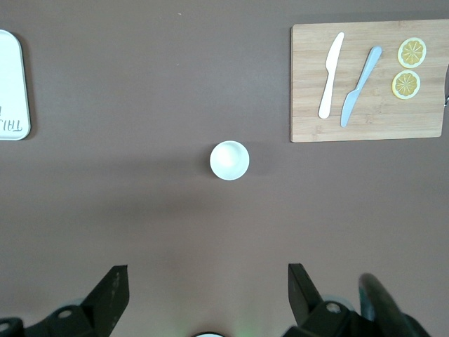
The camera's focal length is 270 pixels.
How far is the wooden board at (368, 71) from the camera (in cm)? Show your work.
Physical size ~ 24.1 cm
Opposite edges: (367, 21), (371, 139)
Size in pixels = sqrt((371 - 367)**2 + (139 - 21)**2) = 118 px
Distance = focal length * physical size / size in pixels = 270 * 24.1 / 118 = 55.1 cm
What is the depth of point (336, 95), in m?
0.570
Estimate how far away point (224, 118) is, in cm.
58.6
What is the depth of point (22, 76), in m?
0.555
